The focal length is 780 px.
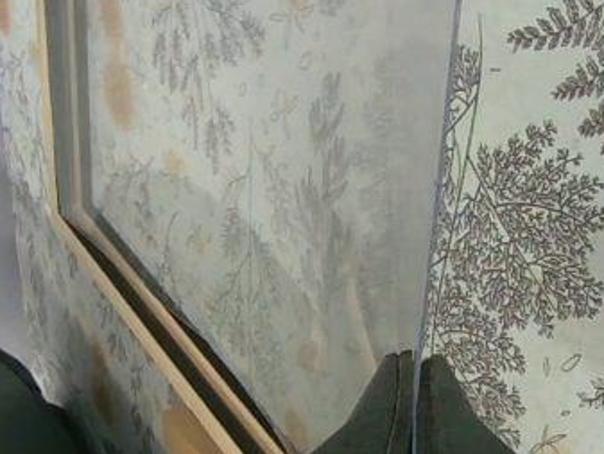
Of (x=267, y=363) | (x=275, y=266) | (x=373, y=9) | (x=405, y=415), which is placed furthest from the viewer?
(x=267, y=363)

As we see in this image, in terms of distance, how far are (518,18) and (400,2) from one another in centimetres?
4.7

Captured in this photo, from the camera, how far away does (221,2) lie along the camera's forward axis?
32.8 centimetres

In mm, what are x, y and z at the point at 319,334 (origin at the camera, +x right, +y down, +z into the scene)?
(8, 44, 316)

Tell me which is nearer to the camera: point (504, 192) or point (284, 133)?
point (504, 192)

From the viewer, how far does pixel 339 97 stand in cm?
27.2

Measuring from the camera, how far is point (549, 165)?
200 millimetres

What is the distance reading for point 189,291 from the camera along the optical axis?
1.378 feet

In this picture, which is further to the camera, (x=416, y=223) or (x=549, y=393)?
(x=416, y=223)

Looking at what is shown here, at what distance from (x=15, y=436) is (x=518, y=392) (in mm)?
415

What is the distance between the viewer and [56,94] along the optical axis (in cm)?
48.0

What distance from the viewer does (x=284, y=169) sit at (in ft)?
1.028

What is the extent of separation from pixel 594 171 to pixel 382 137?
8.3 centimetres

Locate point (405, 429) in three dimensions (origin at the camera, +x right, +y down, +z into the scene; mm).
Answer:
(14, 27, 101)

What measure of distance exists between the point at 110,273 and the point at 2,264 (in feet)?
0.969

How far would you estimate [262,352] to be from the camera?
1.192 feet

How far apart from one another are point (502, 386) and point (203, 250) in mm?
198

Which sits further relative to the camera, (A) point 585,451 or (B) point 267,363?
(B) point 267,363

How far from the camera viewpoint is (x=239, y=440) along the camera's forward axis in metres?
0.368

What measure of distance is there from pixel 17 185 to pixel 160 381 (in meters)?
0.261

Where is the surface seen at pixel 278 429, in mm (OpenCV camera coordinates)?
(-10, 95, 364)

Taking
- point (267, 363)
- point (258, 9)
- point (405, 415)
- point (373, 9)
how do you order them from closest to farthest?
point (405, 415) < point (373, 9) < point (258, 9) < point (267, 363)

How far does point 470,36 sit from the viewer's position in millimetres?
216
